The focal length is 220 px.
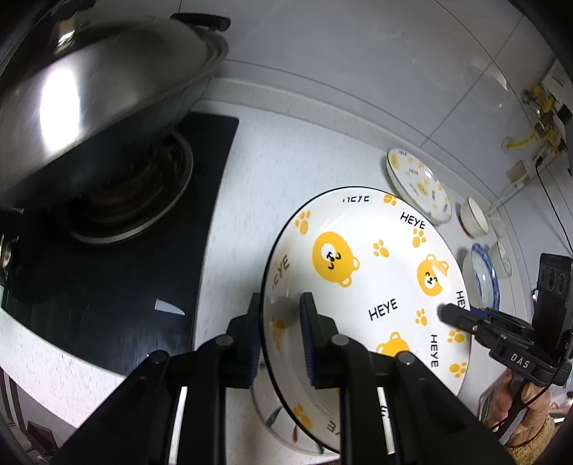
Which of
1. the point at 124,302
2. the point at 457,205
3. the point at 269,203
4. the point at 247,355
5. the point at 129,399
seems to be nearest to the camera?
the point at 129,399

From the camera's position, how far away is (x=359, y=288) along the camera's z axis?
14.4 cm

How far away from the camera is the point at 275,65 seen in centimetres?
30.9

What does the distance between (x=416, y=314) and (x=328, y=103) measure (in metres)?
0.41

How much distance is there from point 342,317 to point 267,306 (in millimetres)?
57

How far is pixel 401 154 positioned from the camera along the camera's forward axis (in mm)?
438

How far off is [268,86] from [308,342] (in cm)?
43.0

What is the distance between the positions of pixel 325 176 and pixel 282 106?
17.8cm

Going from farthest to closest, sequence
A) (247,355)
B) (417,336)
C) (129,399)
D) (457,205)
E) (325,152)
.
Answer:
(457,205) > (325,152) > (417,336) > (247,355) > (129,399)

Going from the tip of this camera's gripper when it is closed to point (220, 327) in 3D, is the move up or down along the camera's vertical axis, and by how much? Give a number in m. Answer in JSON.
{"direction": "down", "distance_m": 0.049}

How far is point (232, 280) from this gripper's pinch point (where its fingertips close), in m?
0.10

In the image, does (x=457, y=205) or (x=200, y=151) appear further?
(x=457, y=205)

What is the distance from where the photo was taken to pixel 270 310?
10.3cm

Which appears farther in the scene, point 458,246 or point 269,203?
point 458,246

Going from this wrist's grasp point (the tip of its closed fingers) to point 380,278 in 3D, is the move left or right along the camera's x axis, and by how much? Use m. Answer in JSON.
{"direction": "right", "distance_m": 0.073}

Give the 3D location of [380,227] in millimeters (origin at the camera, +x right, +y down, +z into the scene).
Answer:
(79, -11, 167)

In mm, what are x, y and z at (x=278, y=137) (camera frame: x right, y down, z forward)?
(-8, -178, 348)

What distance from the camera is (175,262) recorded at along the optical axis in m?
0.20

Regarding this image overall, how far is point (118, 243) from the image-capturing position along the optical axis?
190 mm

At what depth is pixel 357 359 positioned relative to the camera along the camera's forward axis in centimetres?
6.3

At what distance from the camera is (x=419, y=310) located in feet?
0.49

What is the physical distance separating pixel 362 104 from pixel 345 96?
43 mm

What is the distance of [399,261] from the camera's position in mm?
165

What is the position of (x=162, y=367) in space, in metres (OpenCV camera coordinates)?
(-0.041, 0.043, 0.057)

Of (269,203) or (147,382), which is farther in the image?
(269,203)

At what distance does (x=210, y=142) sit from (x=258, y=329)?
0.29m

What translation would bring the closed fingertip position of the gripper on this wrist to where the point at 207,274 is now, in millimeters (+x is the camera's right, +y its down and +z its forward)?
(-78, -1, 84)
